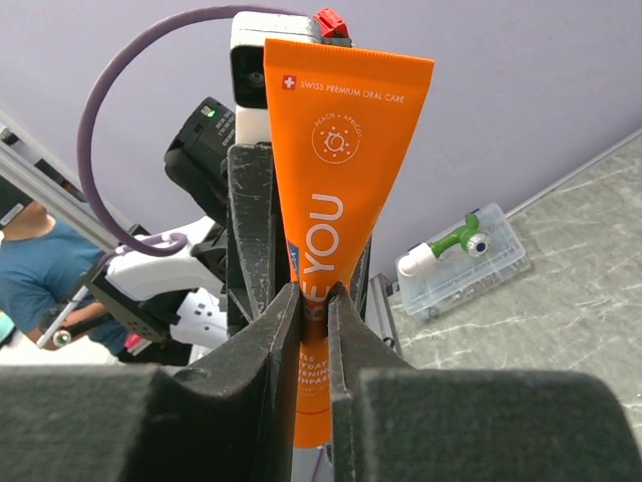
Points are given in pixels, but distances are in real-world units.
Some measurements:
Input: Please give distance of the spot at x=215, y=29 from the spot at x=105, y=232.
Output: They're about 38.1 cm apart.
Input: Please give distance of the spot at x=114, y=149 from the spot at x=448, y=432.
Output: They're about 80.1 cm apart.
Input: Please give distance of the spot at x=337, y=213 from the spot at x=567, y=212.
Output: They're about 64.9 cm apart.
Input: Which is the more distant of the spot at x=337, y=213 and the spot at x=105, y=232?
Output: The farther one is the spot at x=105, y=232.
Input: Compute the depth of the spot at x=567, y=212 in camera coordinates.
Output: Close to 65.8 cm.
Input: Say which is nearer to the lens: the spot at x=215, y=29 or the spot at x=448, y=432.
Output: The spot at x=448, y=432 is closest.
